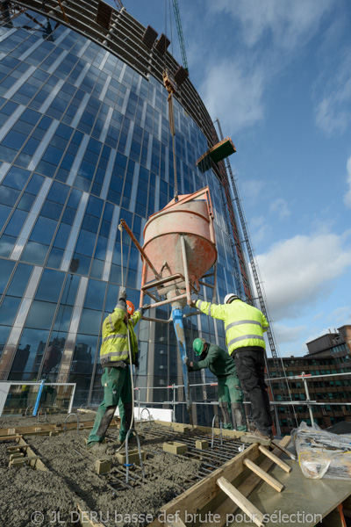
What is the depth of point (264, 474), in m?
1.953
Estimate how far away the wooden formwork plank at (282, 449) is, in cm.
263.4
